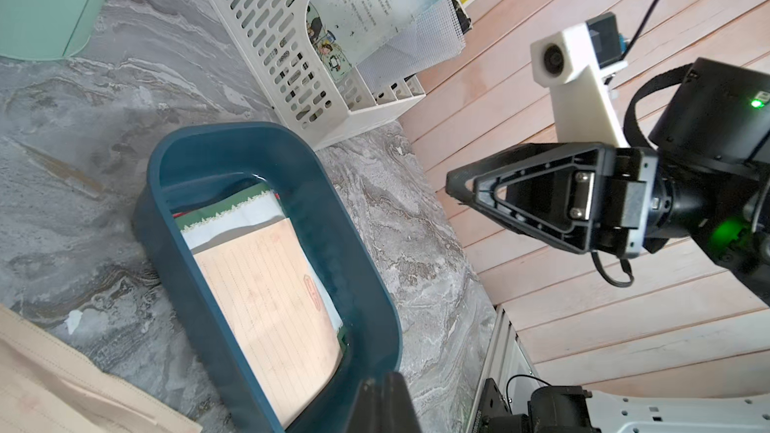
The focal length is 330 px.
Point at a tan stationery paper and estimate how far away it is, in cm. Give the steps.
Position in the image: (253, 270)
Endpoints: (241, 237), (318, 391)
Size in pixels = √((318 - 241)² + (391 - 237)²) = 172 px
True size ≈ 14.4 cm
Distance from the camera = focal length · true size / size in pixels = 330 · 14.4 / 172 = 27.6 cm
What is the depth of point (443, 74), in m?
0.68
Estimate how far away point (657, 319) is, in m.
0.62
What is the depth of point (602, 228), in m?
0.20
